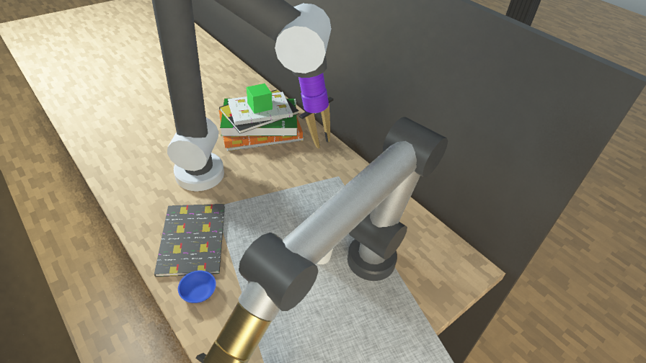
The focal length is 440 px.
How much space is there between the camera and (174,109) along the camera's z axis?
1028 millimetres

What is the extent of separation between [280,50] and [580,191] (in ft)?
6.64

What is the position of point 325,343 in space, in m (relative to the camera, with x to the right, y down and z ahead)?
(0.005, 0.328, 0.888)

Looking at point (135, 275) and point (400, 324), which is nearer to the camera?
point (400, 324)

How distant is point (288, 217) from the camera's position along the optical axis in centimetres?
112.2

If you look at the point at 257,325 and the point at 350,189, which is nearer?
the point at 257,325

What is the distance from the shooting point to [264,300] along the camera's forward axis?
0.67 m

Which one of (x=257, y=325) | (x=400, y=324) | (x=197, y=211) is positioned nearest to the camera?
(x=257, y=325)

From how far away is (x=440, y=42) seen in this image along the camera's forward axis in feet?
3.37

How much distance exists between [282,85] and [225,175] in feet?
1.98

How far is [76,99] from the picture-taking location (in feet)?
4.71

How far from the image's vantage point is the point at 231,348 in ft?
2.20

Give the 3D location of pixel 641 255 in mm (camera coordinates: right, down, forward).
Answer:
(1444, 335, 1988)

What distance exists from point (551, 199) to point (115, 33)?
169.2cm

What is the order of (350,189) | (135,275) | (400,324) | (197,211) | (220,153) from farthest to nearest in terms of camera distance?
(135,275), (220,153), (197,211), (400,324), (350,189)

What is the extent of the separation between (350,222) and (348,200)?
37 mm

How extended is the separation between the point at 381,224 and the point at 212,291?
39.1 centimetres

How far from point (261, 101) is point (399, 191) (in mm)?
569

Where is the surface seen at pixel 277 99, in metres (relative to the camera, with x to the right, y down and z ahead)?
(-0.138, -0.251, 1.344)

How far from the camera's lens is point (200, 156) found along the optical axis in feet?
3.58

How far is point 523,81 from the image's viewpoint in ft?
2.97

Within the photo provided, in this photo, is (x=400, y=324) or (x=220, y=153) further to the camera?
(x=220, y=153)

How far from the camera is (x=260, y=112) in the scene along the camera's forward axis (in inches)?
50.83
